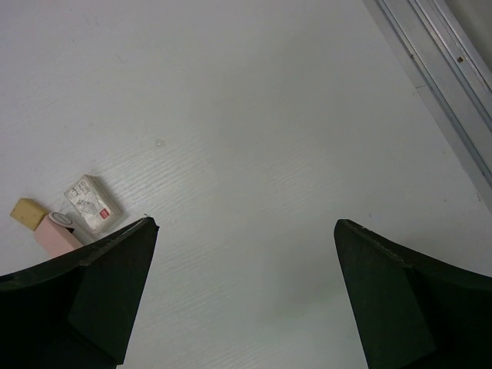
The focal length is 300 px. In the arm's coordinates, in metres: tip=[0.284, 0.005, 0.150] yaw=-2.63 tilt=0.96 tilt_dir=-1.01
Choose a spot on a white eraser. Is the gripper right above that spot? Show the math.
White eraser: pixel (86, 195)
Going straight down, the gripper lands at: (257, 220)
Offset right in the image ~ -0.170 m
Offset up in the image ~ 0.026 m
Image right, in the arm's axes = (cos(yaw), sin(yaw)) = (cos(-2.63), sin(-2.63)) = (-0.872, -0.490)
Image up, in the arm's axes = (-sin(yaw), cos(yaw)) = (0.490, -0.872)
Move = offset right * image right + offset up * image up = -0.170 * (-0.872, -0.490) + 0.026 * (0.490, -0.872) = (0.161, 0.061) m
Target = tip + move = (0.284, 0.005) + (0.161, 0.061) = (0.445, 0.066) m
Distance to move = sqrt(0.161**2 + 0.061**2) = 0.172 m
Lined up (within 0.02 m)? 0.172 >= 0.02, so no
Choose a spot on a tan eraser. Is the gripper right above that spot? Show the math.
Tan eraser: pixel (28, 211)
Going straight down, the gripper lands at: (257, 220)
Offset right in the image ~ -0.235 m
Offset up in the image ~ 0.010 m
Image right, in the arm's axes = (cos(yaw), sin(yaw)) = (cos(-2.63), sin(-2.63)) = (-0.872, -0.490)
Image up, in the arm's axes = (-sin(yaw), cos(yaw)) = (0.490, -0.872)
Move = offset right * image right + offset up * image up = -0.235 * (-0.872, -0.490) + 0.010 * (0.490, -0.872) = (0.210, 0.106) m
Target = tip + move = (0.284, 0.005) + (0.210, 0.106) = (0.494, 0.111) m
Distance to move = sqrt(0.210**2 + 0.106**2) = 0.235 m
Lined up (within 0.02 m)? 0.235 >= 0.02, so no
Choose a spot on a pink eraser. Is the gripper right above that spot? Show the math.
Pink eraser: pixel (57, 240)
Going straight down, the gripper lands at: (257, 220)
Offset right in the image ~ -0.185 m
Offset up in the image ~ -0.017 m
Image right, in the arm's axes = (cos(yaw), sin(yaw)) = (cos(-2.63), sin(-2.63)) = (-0.872, -0.490)
Image up, in the arm's axes = (-sin(yaw), cos(yaw)) = (0.490, -0.872)
Move = offset right * image right + offset up * image up = -0.185 * (-0.872, -0.490) + (-0.017) * (0.490, -0.872) = (0.153, 0.105) m
Target = tip + move = (0.284, 0.005) + (0.153, 0.105) = (0.437, 0.110) m
Distance to move = sqrt(0.153**2 + 0.105**2) = 0.186 m
Lined up (within 0.02 m)? 0.186 >= 0.02, so no
